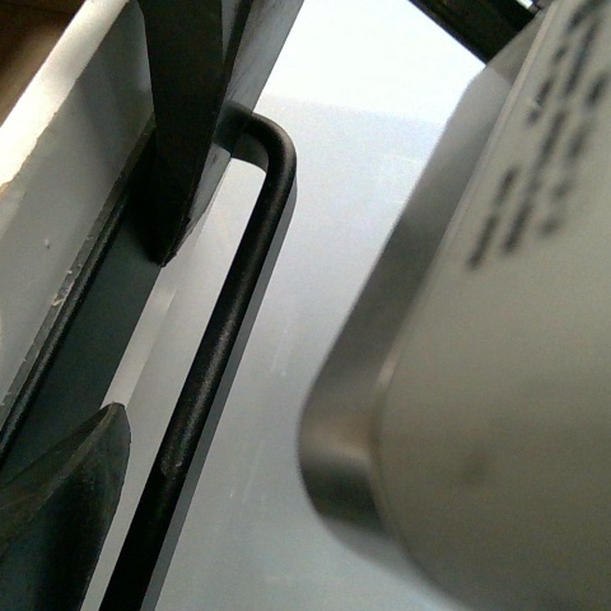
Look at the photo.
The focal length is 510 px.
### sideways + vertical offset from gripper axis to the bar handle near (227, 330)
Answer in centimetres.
Roughly 1.9 cm left and 1.7 cm up.

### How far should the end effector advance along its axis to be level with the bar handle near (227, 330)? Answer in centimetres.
0.7 cm along the approach axis.

